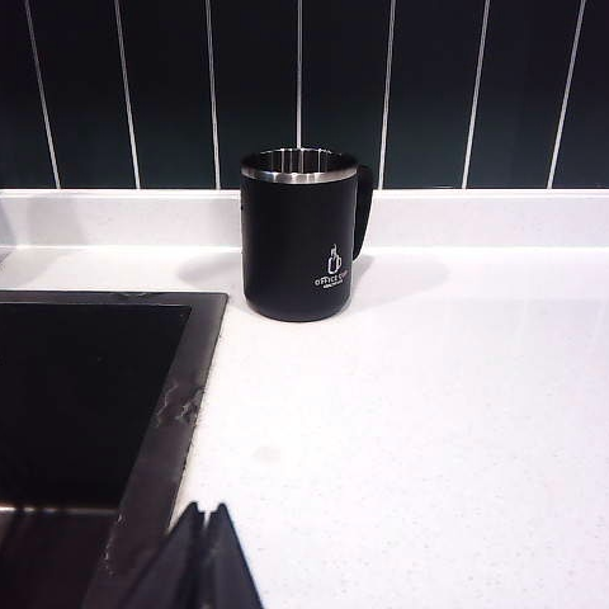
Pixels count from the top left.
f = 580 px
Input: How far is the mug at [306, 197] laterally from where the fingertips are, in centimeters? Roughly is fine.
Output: 3 right
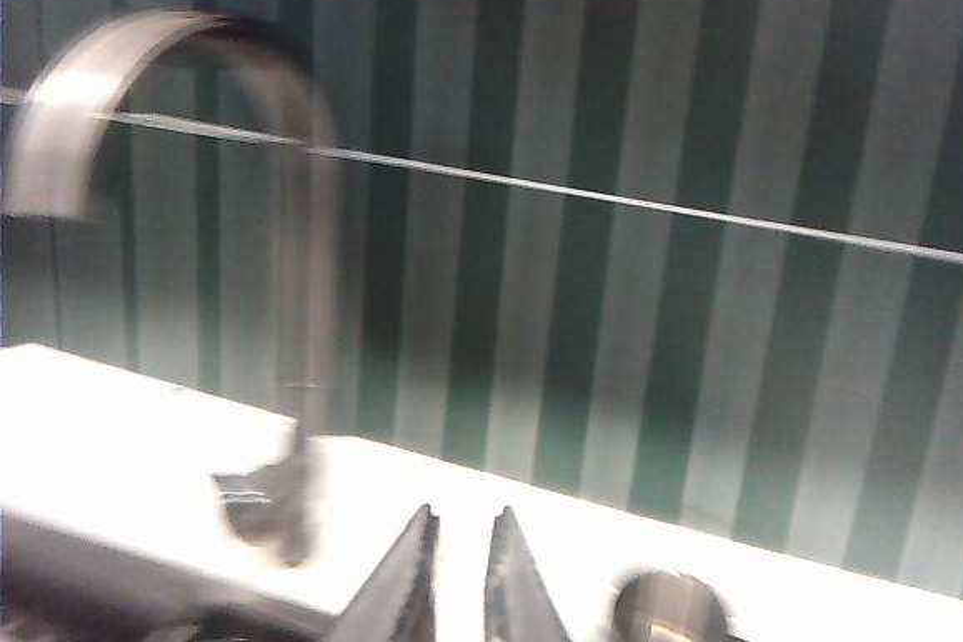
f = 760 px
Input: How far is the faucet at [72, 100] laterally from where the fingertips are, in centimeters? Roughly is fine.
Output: 20 left
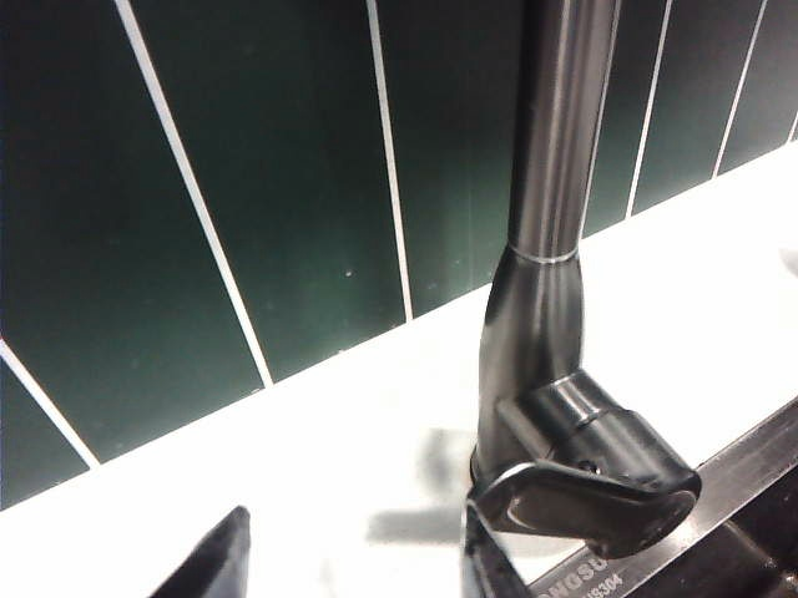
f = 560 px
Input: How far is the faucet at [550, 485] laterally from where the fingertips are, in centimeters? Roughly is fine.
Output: 4 right
